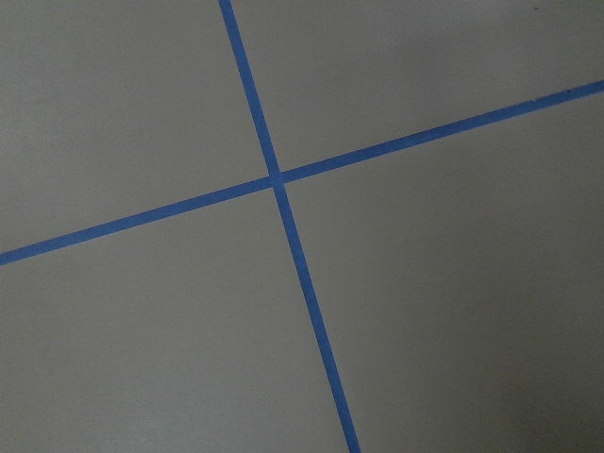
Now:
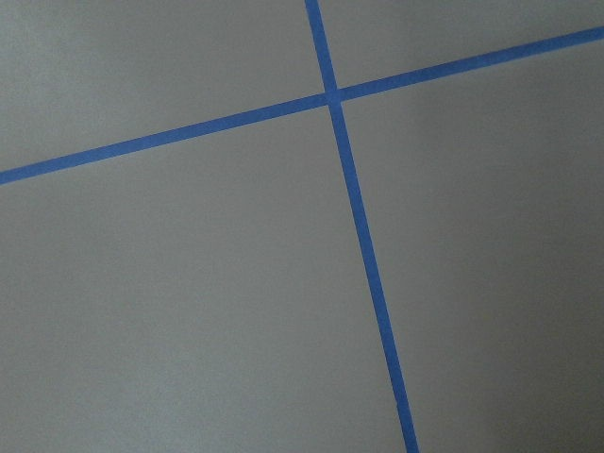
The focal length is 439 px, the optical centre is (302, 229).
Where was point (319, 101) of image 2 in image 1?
[263, 184]
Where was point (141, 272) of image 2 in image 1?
[105, 350]
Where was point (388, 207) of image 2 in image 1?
[333, 277]
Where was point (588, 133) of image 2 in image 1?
[509, 201]
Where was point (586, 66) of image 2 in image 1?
[503, 141]
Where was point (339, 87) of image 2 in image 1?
[281, 170]
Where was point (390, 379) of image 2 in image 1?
[345, 438]
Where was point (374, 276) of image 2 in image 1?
[324, 341]
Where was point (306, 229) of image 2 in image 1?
[259, 302]
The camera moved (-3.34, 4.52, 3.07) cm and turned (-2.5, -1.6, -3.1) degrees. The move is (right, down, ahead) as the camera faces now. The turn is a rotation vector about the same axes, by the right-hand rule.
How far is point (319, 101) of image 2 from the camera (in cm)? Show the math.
Same point in image 1: (263, 184)
Lens distortion: small
With the camera's turn undone = (263, 184) rotated by (2.5, 1.6, 3.1) degrees = (278, 163)
Shift in y = 163 - 101 = 62 px
Pixels from centre = 163 - 229 = -66 px
Depth = (focal length × move down - pixels from centre × move ahead) / shift = (439 × 4.52 - (-66) × 3.07) / 62 = (1984.28 - (-202.62)) / 62 = 2186.9 / 62 = 35.3 cm
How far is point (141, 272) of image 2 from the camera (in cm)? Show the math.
Same point in image 1: (105, 350)
Lens distortion: small
With the camera's turn undone = (105, 350) rotated by (2.5, 1.6, 3.1) degrees = (116, 318)
Shift in y = 318 - 272 = 46 px
Pixels from centre = 318 - 229 = 89 px
Depth = (focal length × move down - pixels from centre × move ahead) / shift = (439 × 4.52 - 89 × 3.07) / 46 = (1984.28 - 273.23) / 46 = 1711.05 / 46 = 37.2 cm
